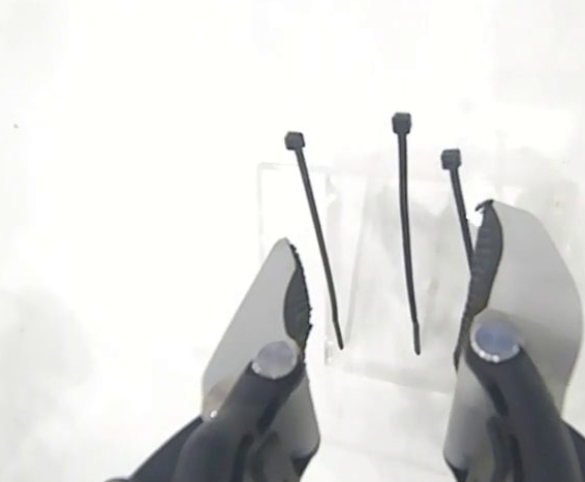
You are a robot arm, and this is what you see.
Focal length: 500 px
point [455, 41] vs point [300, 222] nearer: Point [455, 41].
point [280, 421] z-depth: 7.2 cm.
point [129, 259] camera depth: 24.6 cm.
